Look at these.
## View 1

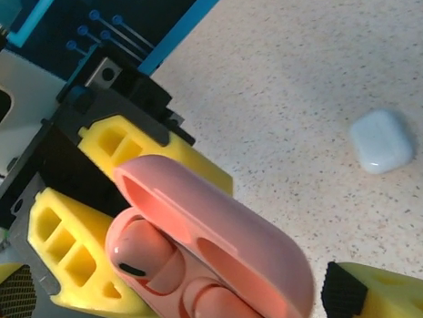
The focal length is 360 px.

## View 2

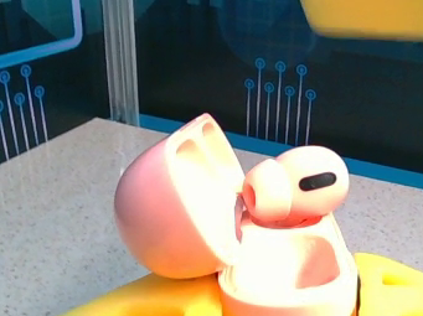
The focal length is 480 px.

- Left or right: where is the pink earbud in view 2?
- Right.
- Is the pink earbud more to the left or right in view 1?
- Left.
